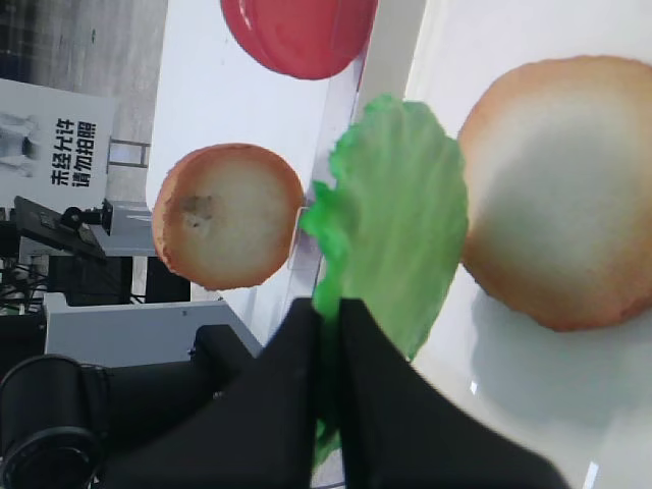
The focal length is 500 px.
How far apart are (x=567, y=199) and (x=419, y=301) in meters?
0.068

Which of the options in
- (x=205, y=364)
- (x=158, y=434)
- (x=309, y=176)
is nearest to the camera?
(x=309, y=176)

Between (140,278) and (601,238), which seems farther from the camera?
(140,278)

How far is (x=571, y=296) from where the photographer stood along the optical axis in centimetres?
17.1

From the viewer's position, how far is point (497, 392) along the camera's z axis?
21.3 cm

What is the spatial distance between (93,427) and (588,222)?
1.181ft

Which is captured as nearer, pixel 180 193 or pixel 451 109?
pixel 451 109

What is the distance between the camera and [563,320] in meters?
0.173

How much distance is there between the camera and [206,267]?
11.99 inches

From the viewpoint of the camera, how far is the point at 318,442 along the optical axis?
0.111 m

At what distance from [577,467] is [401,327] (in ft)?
0.330

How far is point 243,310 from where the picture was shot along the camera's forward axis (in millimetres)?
428

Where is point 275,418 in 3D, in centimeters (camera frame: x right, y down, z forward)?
(-0.7, 2.6, 6.9)

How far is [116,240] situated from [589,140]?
3.875 ft

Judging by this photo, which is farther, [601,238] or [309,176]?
[309,176]

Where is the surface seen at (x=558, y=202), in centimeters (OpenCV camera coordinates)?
(8.1, -0.9, 17.5)

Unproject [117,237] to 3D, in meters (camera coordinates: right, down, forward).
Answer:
(-0.490, 0.021, 1.160)

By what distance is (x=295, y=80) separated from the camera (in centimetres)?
37.2

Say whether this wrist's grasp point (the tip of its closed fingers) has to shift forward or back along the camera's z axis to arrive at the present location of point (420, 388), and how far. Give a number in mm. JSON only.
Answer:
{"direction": "back", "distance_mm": 44}

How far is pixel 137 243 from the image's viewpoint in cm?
129.4

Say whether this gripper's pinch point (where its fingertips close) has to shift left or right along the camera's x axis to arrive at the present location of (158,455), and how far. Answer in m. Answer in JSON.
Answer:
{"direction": "left", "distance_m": 0.019}

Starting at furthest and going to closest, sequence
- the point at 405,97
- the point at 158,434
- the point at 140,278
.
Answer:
the point at 140,278, the point at 158,434, the point at 405,97

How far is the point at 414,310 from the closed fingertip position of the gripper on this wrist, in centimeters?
3.6

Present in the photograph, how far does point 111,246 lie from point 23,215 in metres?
0.199

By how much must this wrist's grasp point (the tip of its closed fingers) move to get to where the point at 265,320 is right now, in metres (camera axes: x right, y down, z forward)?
(-0.050, 0.048, 0.274)

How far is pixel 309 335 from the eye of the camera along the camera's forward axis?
9.7 centimetres

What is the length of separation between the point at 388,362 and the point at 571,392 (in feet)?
0.435
